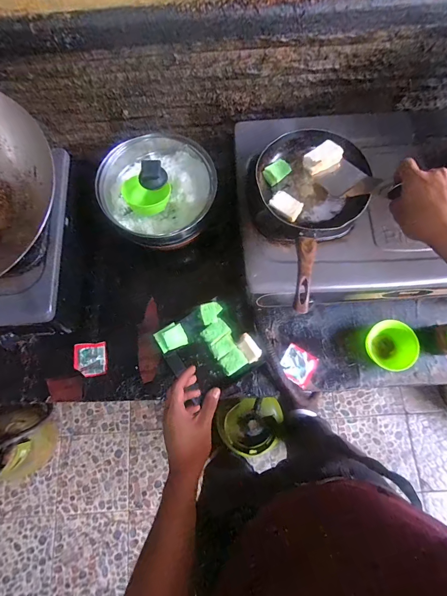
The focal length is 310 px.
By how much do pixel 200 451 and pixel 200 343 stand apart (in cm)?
28.3

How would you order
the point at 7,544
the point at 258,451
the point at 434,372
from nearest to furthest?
the point at 434,372
the point at 258,451
the point at 7,544

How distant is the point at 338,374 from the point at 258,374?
189 mm

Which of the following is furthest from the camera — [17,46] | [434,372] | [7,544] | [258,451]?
[7,544]

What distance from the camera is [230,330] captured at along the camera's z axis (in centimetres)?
73.3

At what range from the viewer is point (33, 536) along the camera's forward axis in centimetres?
121.6

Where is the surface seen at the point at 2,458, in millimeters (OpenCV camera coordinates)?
(-779, 567, 1079)

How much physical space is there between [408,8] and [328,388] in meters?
0.760

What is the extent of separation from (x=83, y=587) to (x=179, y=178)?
1535 millimetres

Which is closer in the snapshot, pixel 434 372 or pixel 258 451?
pixel 434 372

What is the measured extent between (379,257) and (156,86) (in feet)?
2.049

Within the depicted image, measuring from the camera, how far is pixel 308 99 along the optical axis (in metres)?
0.718

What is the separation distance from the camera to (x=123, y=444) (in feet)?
4.232

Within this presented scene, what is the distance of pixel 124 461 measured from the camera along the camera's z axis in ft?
4.184

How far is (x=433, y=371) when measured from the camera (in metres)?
0.724

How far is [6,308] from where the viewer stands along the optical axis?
60.3 centimetres

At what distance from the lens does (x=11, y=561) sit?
1.201 m

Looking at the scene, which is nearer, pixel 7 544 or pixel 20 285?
pixel 20 285

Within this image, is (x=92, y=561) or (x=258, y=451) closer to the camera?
(x=258, y=451)

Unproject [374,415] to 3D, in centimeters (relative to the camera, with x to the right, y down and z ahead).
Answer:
(63.7, 49.7, 129.1)

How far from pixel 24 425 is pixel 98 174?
3.182 ft

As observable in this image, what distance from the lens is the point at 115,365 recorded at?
0.750 metres

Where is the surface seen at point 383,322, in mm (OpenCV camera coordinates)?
(362, 55, 692)
